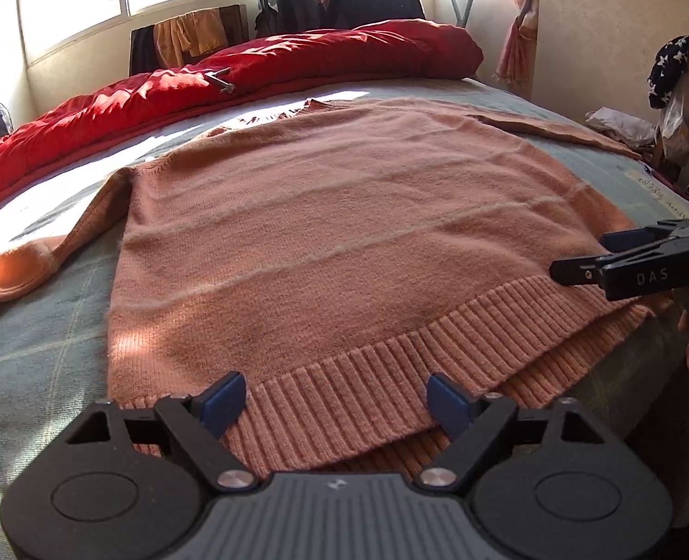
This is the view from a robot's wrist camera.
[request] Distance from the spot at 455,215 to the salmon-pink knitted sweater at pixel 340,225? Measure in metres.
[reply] 0.090 m.
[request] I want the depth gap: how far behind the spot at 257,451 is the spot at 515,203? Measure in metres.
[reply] 0.141 m.
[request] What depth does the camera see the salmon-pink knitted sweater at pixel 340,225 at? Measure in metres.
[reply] 0.257 m.
